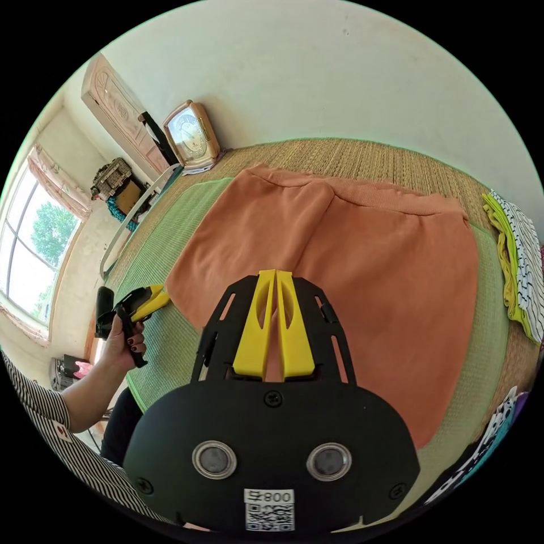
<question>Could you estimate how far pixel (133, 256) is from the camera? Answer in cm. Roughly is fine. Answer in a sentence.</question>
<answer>In camera coordinates, pixel (133, 256) has a depth of 58 centimeters.</answer>
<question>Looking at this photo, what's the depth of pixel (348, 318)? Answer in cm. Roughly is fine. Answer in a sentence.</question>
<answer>The distance from the camera to pixel (348, 318) is 19 centimeters.</answer>
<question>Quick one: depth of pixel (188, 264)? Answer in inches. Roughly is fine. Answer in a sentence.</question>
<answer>The depth of pixel (188, 264) is 13 inches.</answer>
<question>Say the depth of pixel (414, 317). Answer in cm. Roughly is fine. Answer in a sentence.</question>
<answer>Relative to the camera, pixel (414, 317) sits at a depth of 16 centimeters.</answer>
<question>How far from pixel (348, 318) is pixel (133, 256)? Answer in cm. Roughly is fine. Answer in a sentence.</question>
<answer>The actual distance between pixel (133, 256) and pixel (348, 318) is close to 87 centimeters.</answer>
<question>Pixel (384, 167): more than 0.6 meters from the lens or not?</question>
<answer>No</answer>
